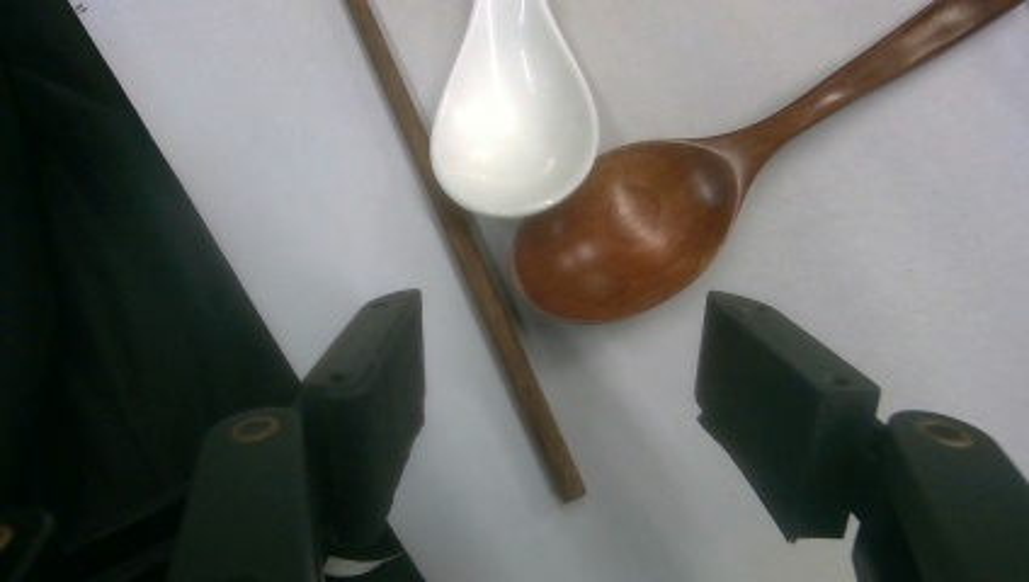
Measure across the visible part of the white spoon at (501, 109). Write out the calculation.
Actual size ~ 4.0 cm
Endpoints: (440, 109), (593, 109)
Apparent size = 593 - 440 = 153 px
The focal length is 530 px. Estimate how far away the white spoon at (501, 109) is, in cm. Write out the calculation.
Depth = focal length * actual size / apparent size = 530 * 4.0 / 153 = 13.9 cm
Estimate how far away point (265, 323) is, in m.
0.140
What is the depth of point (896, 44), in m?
0.153
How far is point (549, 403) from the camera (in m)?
0.141
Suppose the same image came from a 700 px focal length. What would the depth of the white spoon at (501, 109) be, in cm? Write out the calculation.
Depth = focal length * actual size / apparent size = 700 * 4.0 / 153 = 18.3 cm
